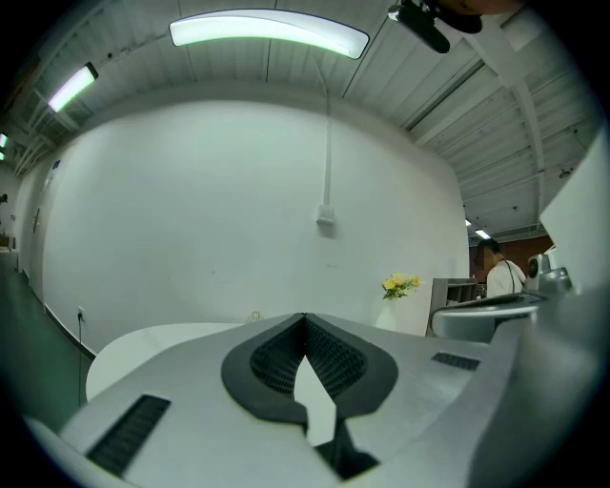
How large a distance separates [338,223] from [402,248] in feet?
1.70

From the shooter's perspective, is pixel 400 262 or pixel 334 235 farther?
pixel 400 262

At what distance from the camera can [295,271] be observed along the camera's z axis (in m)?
0.70

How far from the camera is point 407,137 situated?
3.688 feet

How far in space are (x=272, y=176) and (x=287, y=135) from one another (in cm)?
33.6

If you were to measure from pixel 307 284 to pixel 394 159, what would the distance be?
1205 millimetres

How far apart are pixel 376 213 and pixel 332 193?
1.052 ft

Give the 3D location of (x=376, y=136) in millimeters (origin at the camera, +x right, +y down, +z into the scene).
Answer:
(613, -917, 986)

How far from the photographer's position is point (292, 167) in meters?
0.77

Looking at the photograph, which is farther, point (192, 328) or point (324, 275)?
point (324, 275)

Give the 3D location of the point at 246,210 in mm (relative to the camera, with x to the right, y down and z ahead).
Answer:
(-295, -170, 684)

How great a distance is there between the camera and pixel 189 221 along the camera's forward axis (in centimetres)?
61.1

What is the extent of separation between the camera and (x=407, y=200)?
96.0 cm

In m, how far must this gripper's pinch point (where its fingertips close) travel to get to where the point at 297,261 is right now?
0.60

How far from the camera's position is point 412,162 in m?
1.06

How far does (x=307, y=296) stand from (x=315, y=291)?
4.8cm

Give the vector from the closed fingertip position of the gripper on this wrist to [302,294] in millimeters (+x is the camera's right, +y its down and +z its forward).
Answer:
(-21, 203, 585)

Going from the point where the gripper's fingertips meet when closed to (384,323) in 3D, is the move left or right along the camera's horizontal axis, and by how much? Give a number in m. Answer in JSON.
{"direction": "right", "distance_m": 0.351}

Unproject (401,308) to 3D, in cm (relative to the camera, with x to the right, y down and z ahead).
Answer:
(66.7, 44.7, 83.6)

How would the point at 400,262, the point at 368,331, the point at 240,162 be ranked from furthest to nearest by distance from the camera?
the point at 400,262 > the point at 240,162 > the point at 368,331

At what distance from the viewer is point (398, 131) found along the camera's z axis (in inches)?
43.35

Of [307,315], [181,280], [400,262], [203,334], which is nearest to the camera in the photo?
[307,315]

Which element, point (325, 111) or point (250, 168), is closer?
point (250, 168)

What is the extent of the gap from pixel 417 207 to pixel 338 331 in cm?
133.2

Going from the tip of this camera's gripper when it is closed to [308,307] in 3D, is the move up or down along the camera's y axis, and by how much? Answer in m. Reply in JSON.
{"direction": "down", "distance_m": 0.270}

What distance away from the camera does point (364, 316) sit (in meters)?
0.76

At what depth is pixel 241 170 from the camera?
2.298 feet
